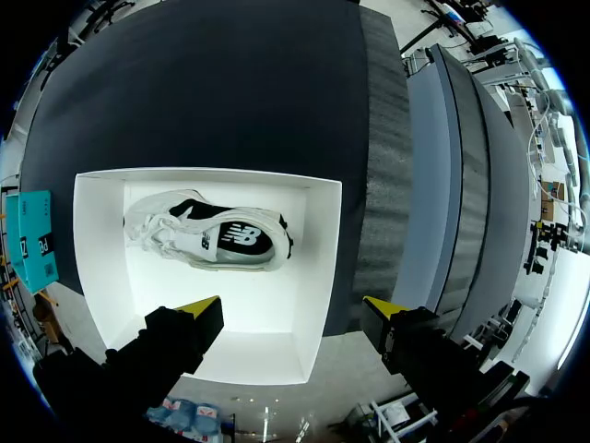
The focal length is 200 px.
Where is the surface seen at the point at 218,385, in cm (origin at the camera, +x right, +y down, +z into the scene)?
(-16.8, 35.5, 30.2)

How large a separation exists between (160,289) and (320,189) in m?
0.357

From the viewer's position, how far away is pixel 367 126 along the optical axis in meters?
0.339

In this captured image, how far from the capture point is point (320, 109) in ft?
1.049

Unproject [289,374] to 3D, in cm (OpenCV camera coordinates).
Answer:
(-0.7, 24.5, 25.5)

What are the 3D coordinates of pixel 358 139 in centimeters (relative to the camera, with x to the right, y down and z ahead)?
(12.7, -16.9, 34.0)

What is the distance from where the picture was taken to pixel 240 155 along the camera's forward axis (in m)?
0.311

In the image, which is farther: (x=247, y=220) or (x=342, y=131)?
(x=342, y=131)

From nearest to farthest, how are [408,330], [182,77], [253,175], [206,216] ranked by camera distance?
[408,330] → [253,175] → [206,216] → [182,77]

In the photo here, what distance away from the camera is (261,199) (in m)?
0.325

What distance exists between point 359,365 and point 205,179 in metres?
0.582

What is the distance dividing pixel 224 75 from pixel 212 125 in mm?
116

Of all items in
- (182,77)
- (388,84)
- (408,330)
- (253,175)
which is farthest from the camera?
(388,84)

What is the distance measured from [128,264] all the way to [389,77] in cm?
73.2

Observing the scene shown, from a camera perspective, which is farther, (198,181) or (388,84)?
(388,84)

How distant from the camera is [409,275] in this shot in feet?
1.603

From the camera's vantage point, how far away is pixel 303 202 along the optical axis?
1.106ft

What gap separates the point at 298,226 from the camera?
0.342 meters

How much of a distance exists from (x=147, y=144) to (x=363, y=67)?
0.492 m

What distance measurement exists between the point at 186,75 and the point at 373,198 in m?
0.466

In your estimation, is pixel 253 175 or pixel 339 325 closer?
pixel 253 175

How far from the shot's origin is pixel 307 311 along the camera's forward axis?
0.933 feet

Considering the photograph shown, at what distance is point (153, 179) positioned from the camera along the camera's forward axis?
269 mm
